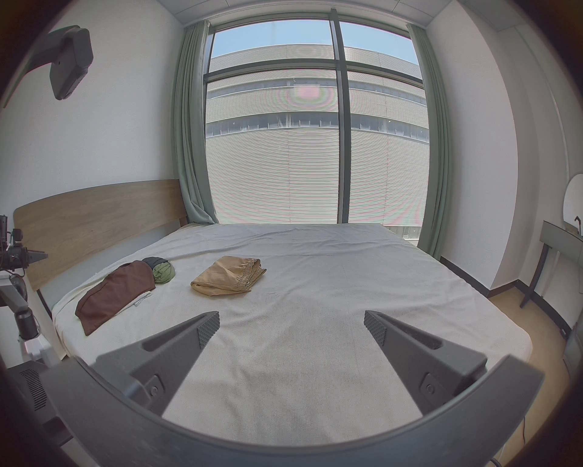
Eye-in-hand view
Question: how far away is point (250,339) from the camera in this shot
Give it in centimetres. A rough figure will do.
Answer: 35 cm.

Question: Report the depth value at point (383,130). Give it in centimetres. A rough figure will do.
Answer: 122 cm.

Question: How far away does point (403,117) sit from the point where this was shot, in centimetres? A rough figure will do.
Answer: 115 cm.

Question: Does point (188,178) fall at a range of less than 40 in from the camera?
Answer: No.

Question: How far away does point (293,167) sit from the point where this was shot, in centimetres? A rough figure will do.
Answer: 145 cm.

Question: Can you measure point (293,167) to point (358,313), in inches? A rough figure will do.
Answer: 54 in.

